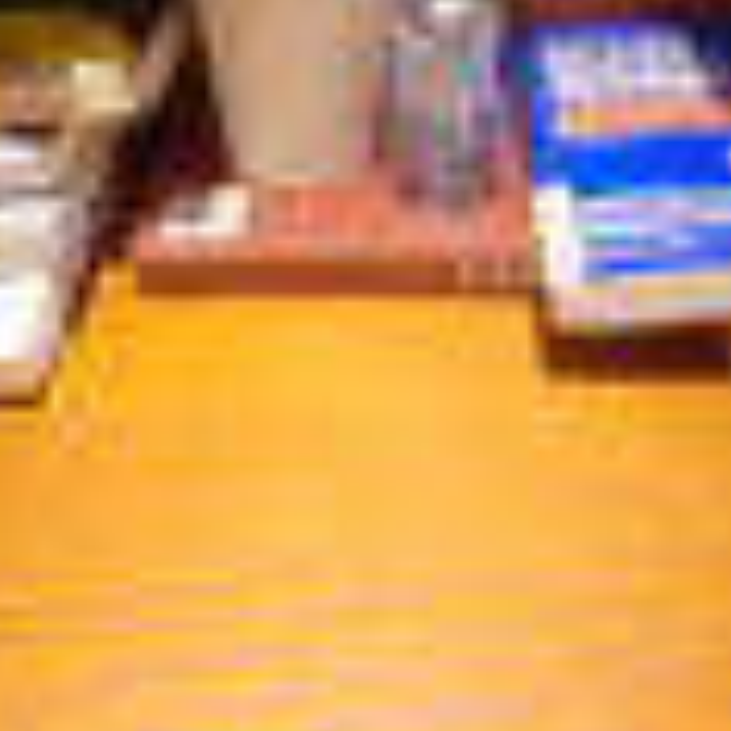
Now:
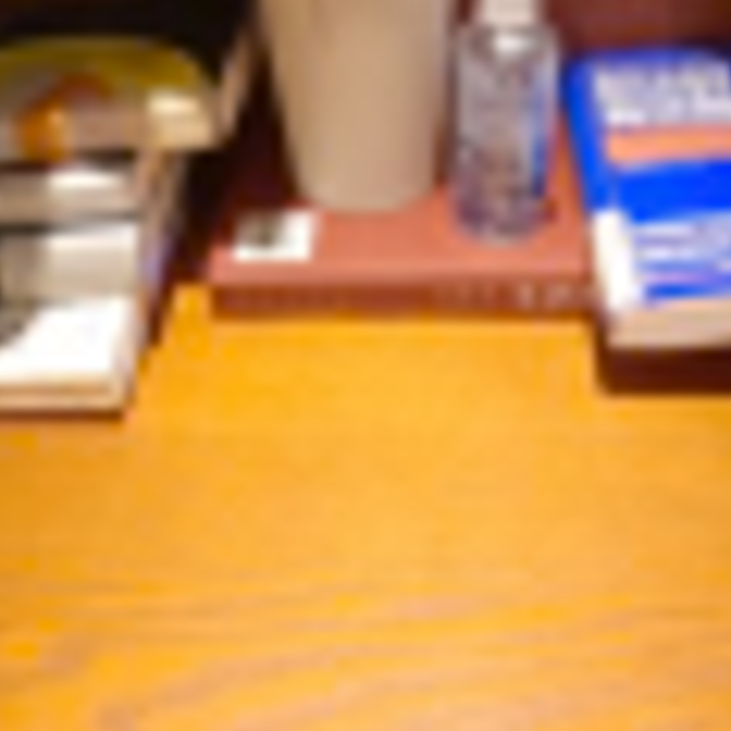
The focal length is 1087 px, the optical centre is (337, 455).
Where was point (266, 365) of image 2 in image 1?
[190, 345]
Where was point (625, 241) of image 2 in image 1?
[570, 216]
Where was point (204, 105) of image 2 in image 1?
[127, 76]
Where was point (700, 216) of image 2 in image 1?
[649, 191]
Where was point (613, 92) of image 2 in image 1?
[563, 66]
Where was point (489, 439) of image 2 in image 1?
[422, 425]
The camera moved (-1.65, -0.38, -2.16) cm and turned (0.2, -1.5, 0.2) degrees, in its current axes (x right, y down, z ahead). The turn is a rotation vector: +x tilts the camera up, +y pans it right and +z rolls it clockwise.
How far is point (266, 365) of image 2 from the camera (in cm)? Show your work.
Same point in image 1: (190, 345)
Lens distortion: small
Corrected for the turn = (190, 345) rotated by (-0.2, 1.5, -0.2) degrees = (219, 350)
Disparity in x = 219 - 266 = -47 px
Pixels from centre = 219 - 337 = -118 px
Depth = (focal length * move right - pixels from centre * move ahead) / disparity = (1087 * (-1.65) - (-118) * (-2.16)) / (-47) = (-1793.55 - 254.88) / (-47) = -2048.43 / (-47) = 43.6 cm
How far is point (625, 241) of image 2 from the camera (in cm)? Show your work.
Same point in image 1: (570, 216)
Lens distortion: too large to triangulate
Estimated depth ~ 40.8 cm
